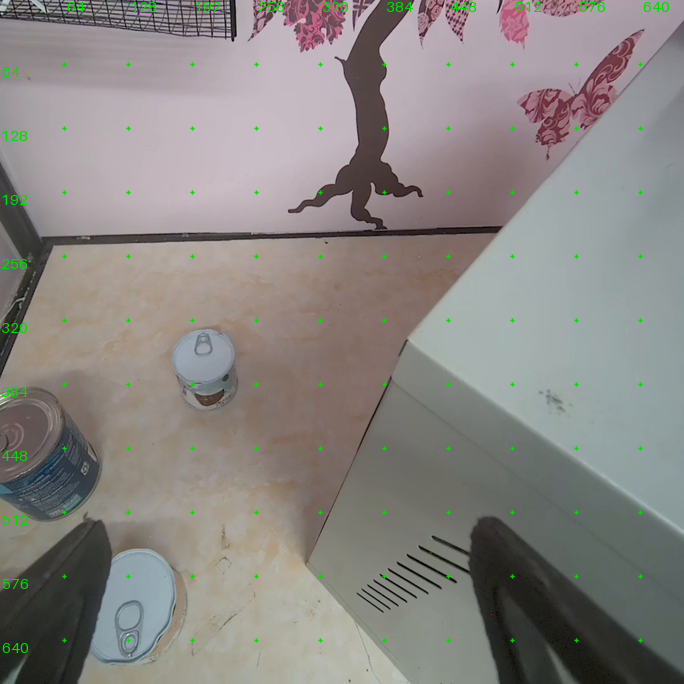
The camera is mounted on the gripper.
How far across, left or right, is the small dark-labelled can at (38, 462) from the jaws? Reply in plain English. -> The arm's lateral step to align the jaws with the small dark-labelled can at (38, 462) is 8.2 in to the left.
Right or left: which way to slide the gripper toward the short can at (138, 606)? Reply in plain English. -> Horizontally, the short can at (138, 606) is offset from the gripper to the left.
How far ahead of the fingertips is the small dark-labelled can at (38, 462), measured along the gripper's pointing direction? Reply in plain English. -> Moving straight along its axis, the tool tip reaches the level of the small dark-labelled can at (38, 462) after 7.3 in.
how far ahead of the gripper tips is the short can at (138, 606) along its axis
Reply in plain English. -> Along the tool axis, the short can at (138, 606) sits beyond the tool tip by 4.8 in.
